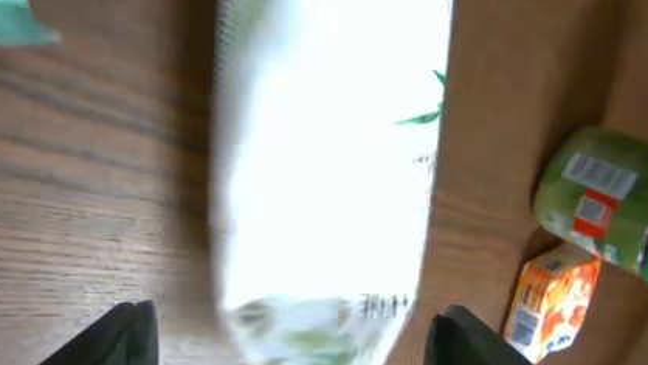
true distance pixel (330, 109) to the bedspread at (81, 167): bedspread not found
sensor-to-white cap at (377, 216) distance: not found
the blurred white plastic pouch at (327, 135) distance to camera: 144 millimetres
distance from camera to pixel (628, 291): 511 millimetres
